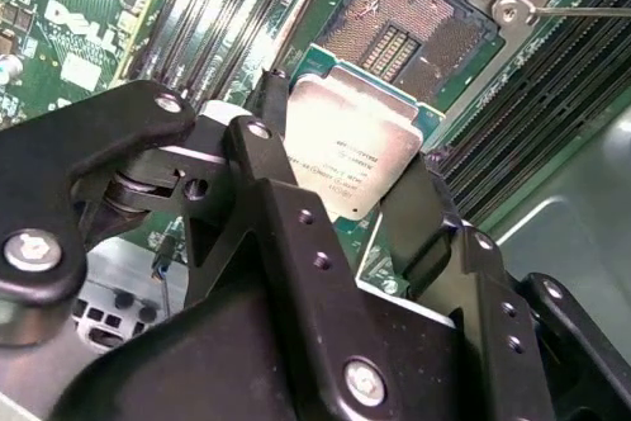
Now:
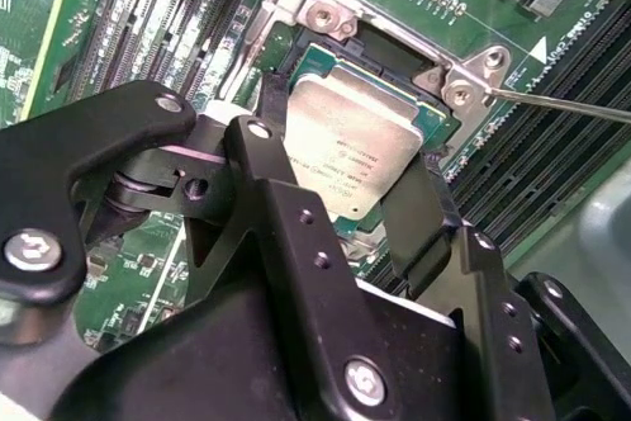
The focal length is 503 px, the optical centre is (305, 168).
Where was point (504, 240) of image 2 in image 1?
[536, 156]
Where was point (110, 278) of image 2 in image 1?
hidden
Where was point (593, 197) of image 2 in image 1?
[617, 120]
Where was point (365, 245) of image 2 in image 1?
hidden
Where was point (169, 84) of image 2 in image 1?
out of view
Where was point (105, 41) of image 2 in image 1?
out of view
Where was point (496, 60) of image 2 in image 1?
out of view
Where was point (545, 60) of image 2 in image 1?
out of view
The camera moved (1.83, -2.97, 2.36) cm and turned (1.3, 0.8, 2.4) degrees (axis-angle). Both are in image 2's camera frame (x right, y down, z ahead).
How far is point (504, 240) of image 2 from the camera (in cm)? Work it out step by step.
In image 1: (536, 156)
Lens distortion: small
Without the rotation = (536, 156) rotated by (-1.3, -0.8, -2.4) degrees = (527, 158)
Shift in y = 158 - 240 = -82 px
Pixels from centre = 158 - 168 = -10 px
Depth = (focal length * move down - pixels from centre * move ahead) / shift = (503 * (-2.97) - (-10) * 2.36) / (-82) = (-1493.91 - (-23.6)) / (-82) = -1470.31 / (-82) = 17.9 cm
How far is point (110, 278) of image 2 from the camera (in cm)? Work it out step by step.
In image 1: hidden, so can't triangulate
Estimated depth ≈ 19.5 cm
